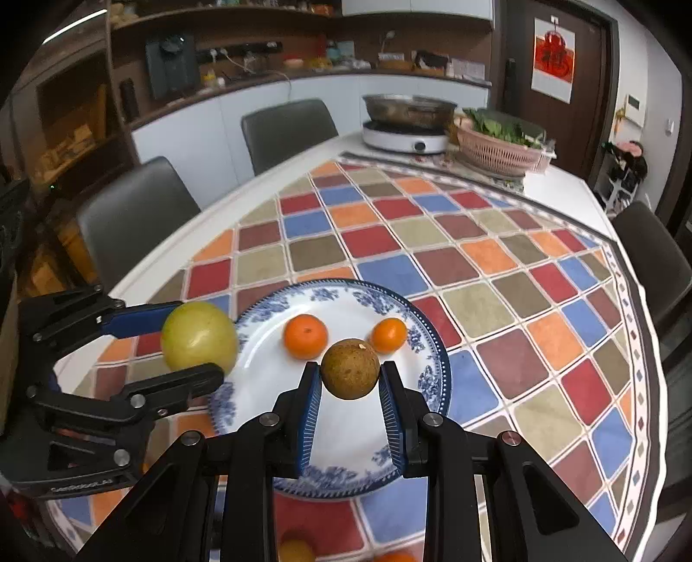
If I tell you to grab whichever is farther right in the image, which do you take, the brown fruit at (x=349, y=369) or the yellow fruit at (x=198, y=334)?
the brown fruit

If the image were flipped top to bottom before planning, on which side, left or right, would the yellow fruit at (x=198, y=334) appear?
left

